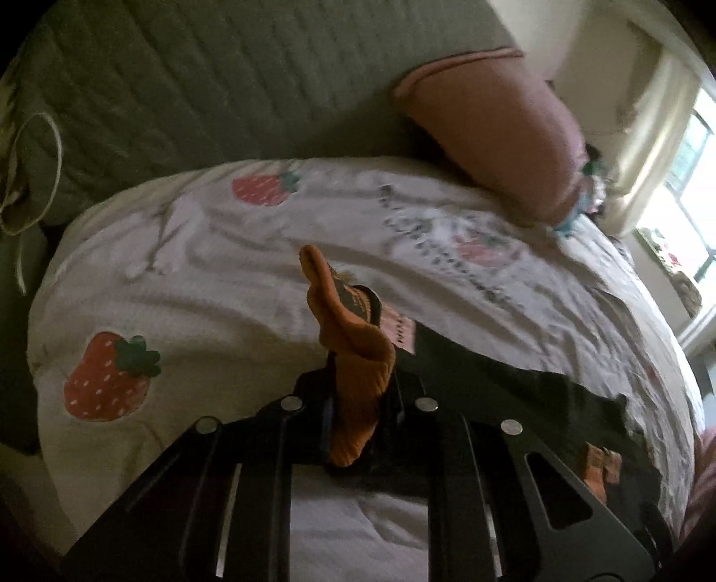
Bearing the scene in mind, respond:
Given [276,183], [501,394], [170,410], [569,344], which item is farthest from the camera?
[569,344]

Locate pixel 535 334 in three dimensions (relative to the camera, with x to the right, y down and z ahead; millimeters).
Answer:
(223, 60, 290)

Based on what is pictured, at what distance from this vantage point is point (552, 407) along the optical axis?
0.21 m

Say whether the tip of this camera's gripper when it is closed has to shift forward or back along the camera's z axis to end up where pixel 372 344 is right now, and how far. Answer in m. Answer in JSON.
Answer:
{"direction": "back", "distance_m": 0.033}

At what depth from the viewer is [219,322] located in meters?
0.17

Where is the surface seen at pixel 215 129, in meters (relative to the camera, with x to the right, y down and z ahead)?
(-0.185, -0.204, 0.284)

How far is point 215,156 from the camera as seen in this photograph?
310mm

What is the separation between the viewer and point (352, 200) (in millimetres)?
322

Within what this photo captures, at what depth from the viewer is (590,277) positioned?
45.3cm

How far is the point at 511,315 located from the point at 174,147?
0.47 metres

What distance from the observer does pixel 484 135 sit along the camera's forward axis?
440 millimetres

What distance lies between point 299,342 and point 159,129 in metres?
0.30

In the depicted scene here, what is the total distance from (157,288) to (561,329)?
46.2 centimetres

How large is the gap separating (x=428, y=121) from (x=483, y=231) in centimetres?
25.2

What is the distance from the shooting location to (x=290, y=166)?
360 millimetres

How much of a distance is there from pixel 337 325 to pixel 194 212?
0.666 feet

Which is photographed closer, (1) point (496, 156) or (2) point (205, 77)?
(2) point (205, 77)

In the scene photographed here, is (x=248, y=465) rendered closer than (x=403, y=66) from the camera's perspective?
Yes

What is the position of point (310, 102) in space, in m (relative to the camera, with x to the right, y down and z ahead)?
(-0.072, -0.278, 0.349)

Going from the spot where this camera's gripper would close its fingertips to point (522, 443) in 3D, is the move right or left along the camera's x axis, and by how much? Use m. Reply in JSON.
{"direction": "right", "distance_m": 0.046}

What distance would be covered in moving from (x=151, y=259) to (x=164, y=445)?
0.461 ft

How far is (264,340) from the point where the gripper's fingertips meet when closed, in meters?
0.08

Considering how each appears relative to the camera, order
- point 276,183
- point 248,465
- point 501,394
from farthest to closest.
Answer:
point 276,183 → point 501,394 → point 248,465

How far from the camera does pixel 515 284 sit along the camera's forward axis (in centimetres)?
35.0

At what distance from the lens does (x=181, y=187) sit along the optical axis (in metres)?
0.27

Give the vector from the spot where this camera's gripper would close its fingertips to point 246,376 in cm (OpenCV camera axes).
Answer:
(-6.7, 2.0, 2.2)
